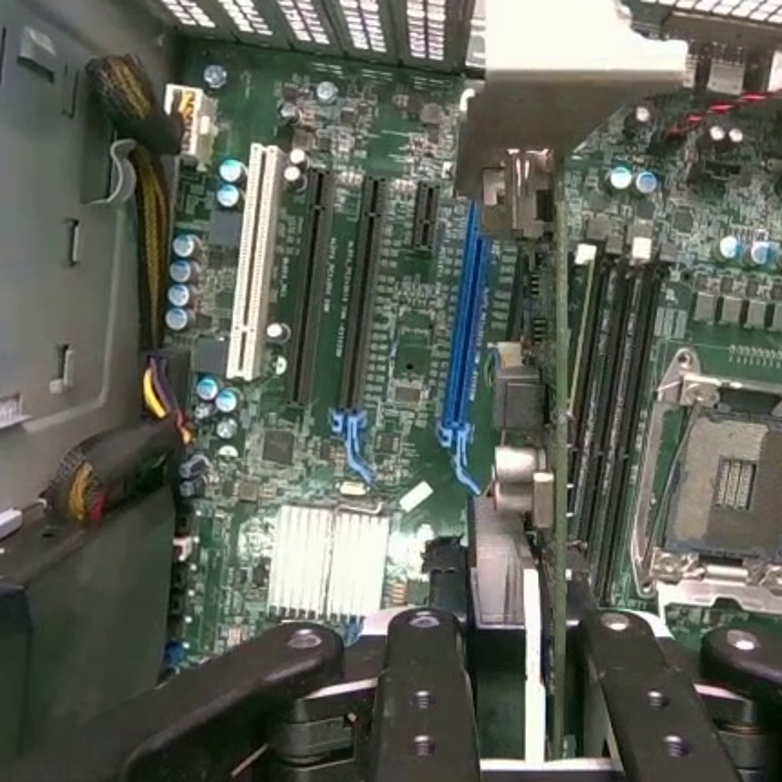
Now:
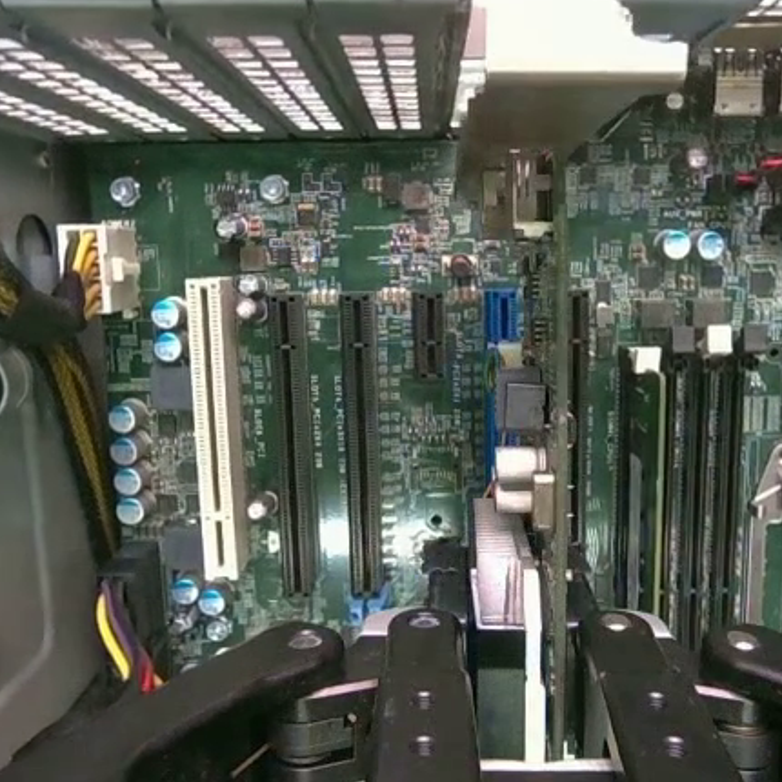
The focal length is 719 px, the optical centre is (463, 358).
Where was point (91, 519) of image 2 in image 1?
[144, 322]
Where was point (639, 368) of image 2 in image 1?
[578, 259]
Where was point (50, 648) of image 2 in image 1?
[103, 401]
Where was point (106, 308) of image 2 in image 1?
[191, 151]
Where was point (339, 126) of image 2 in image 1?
[384, 47]
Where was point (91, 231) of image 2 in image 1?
[191, 93]
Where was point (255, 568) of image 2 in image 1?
[262, 384]
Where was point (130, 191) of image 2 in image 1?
[218, 77]
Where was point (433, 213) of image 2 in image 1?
[443, 129]
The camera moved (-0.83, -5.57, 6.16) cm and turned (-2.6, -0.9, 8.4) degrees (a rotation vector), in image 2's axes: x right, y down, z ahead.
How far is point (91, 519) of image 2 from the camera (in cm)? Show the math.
Match in image 1: (144, 322)
Lens distortion: small
Corrected for the turn = (144, 322) rotated by (2.6, 0.9, -8.4) degrees = (153, 336)
Shift in y = 336 - 519 = -183 px
Pixels from centre = 336 - 358 = -22 px
Depth = (focal length * move down - pixels from centre * move ahead) / shift = (719 * (-5.57) - (-22) * 6.16) / (-183) = (-4004.83 - (-135.52)) / (-183) = -3869.31 / (-183) = 21.1 cm
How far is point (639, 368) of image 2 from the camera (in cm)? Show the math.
Match in image 1: (578, 259)
Lens distortion: small
Corrected for the turn = (578, 259) rotated by (2.6, 0.9, -8.4) degrees = (572, 209)
Shift in y = 209 - 368 = -159 px
Pixels from centre = 209 - 358 = -149 px
Depth = (focal length * move down - pixels from centre * move ahead) / shift = (719 * (-5.57) - (-149) * 6.16) / (-159) = (-4004.83 - (-917.84)) / (-159) = -3086.99 / (-159) = 19.4 cm
